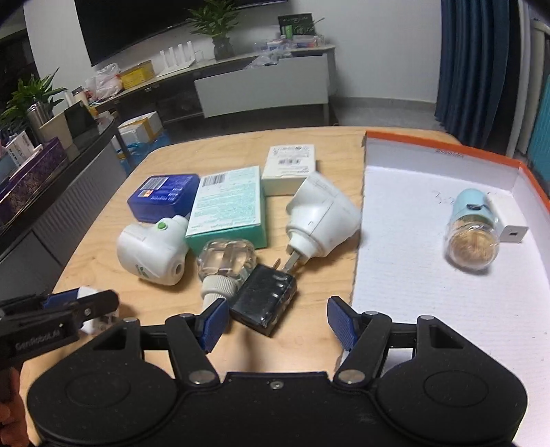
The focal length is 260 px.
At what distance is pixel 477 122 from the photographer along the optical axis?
84.6cm

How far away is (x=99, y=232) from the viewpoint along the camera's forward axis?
12.03 inches

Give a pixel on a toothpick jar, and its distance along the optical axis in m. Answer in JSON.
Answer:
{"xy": [473, 230], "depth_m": 0.164}

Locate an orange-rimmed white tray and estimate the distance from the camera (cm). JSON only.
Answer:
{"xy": [413, 241], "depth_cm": 21.7}

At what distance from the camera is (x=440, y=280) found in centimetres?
18.5

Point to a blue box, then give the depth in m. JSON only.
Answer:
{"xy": [165, 196], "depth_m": 0.270}

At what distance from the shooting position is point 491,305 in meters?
0.157

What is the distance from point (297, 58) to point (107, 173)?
2.872ft

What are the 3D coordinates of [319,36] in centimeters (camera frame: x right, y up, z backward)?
(21.3, 104.6, -99.3)

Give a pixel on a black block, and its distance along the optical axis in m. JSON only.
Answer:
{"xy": [266, 303], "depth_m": 0.177}

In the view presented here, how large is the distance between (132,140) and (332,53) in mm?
1096

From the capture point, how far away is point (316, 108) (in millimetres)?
1440

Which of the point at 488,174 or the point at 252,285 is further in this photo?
the point at 488,174

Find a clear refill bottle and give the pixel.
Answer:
[225, 261]

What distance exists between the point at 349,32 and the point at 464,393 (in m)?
1.681

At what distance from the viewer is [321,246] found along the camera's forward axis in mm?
199

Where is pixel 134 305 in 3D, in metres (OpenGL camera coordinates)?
(-0.138, -0.061, -0.215)

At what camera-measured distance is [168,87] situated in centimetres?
114.0

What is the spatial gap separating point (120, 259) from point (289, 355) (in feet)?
0.560

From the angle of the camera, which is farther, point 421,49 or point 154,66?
point 154,66

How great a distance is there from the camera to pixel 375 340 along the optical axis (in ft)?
0.242

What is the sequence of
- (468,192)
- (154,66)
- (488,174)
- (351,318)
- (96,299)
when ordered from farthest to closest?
(154,66), (488,174), (468,192), (96,299), (351,318)

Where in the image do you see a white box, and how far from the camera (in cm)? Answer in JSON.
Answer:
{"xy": [290, 169], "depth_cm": 28.0}
